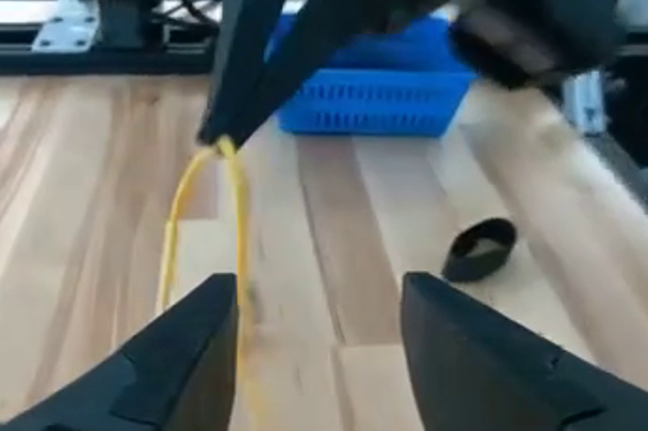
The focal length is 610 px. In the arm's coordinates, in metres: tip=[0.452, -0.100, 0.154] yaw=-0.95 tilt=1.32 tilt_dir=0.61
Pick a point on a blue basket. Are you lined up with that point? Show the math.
Blue basket: at (390, 87)
Where the gripper would land, going straight down: below the picture
Error right in the picture ~ 0.076 m
Error up in the picture ~ 0.319 m
Picture right, in the arm's axes = (cos(yaw), sin(yaw)) = (cos(-0.95), sin(-0.95)) = (0.582, -0.813)
Picture up, in the arm's axes = (-sin(yaw), cos(yaw)) = (0.813, 0.582)
Move = error right * picture right + error up * picture up = 0.076 * (0.582, -0.813) + 0.319 * (0.813, 0.582) = (0.304, 0.124) m
Goal = tip + move = (0.452, -0.100) + (0.304, 0.124) = (0.756, 0.024) m
Distance to move = sqrt(0.304**2 + 0.124**2) = 0.328 m
Lined up (within 0.02 m)? 0.328 >= 0.02, so no
